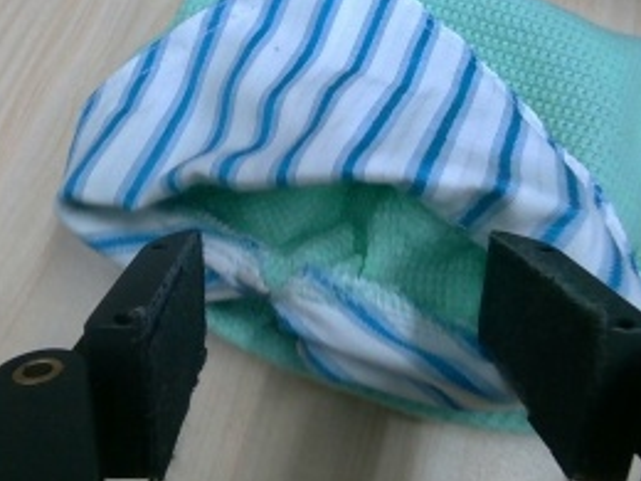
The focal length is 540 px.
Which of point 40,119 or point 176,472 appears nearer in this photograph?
point 176,472

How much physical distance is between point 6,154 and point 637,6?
0.208 m

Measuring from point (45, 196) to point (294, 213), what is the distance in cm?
8.3

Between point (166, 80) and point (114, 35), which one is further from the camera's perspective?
point (114, 35)

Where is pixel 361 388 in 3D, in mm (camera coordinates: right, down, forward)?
(10, 37, 133)

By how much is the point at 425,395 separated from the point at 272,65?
8.2cm

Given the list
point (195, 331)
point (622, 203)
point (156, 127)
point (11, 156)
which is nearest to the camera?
point (195, 331)

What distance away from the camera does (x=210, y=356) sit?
5.55 inches

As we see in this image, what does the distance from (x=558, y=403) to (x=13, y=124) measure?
165 mm

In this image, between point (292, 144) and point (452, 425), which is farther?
point (452, 425)

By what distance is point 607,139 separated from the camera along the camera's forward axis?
0.447 ft

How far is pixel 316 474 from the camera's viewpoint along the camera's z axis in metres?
0.133

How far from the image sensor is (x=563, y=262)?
3.35 inches

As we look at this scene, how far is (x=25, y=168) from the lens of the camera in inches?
6.18

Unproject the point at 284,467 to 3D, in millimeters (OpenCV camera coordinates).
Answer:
(-9, 56, 133)

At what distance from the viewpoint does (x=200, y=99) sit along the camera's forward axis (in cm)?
11.6

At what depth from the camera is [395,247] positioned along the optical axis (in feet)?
0.419

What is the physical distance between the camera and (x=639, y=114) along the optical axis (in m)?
0.141

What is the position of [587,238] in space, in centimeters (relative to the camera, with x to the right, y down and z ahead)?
(4.7, 0.0, 9.7)

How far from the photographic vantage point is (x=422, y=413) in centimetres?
13.6

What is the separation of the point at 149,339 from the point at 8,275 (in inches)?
4.03

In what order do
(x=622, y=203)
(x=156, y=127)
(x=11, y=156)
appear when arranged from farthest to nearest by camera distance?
(x=11, y=156), (x=622, y=203), (x=156, y=127)

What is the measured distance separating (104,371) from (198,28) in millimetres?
87
